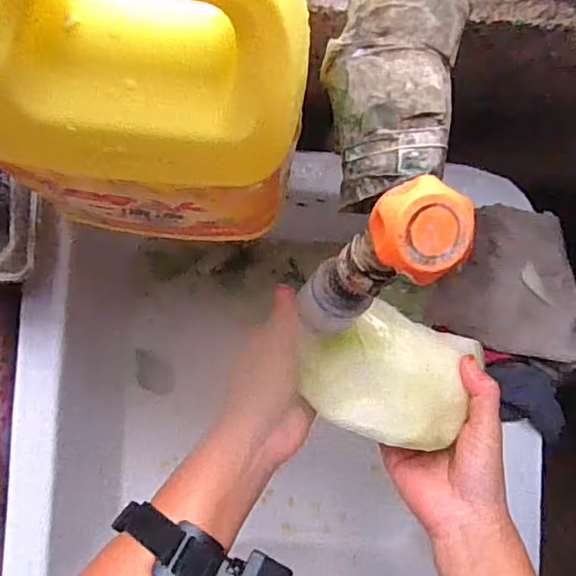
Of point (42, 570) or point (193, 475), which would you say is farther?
point (42, 570)

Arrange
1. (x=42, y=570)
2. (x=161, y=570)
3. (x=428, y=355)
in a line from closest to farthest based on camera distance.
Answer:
(x=161, y=570) → (x=428, y=355) → (x=42, y=570)

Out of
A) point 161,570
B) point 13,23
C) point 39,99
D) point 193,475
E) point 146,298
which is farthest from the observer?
point 146,298

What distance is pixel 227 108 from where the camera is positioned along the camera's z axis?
0.882 ft

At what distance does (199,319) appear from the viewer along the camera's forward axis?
2.237 ft

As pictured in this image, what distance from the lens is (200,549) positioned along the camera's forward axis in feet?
1.18

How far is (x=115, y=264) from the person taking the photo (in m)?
0.64

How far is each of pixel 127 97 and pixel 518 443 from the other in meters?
0.43

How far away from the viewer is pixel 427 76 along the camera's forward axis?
0.27 metres

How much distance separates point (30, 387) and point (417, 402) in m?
0.32

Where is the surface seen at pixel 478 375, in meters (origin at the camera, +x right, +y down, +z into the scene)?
(0.138, 0.063, 0.425)

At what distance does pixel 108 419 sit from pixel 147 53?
49.3 cm

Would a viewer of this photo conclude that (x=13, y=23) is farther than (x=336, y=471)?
No

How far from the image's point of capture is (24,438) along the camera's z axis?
0.50 metres

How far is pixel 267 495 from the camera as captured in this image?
26.49 inches

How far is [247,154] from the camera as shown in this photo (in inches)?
11.17

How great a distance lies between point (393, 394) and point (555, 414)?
0.20m

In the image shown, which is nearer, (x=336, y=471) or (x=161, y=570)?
(x=161, y=570)

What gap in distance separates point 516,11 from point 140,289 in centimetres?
45.9

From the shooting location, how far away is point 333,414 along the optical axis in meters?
0.42

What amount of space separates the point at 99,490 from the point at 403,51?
57.7 centimetres

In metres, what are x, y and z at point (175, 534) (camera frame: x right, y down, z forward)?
(-0.068, 0.149, 0.356)

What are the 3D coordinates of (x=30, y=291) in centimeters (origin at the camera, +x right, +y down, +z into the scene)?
(-22.0, 0.3, 50.0)
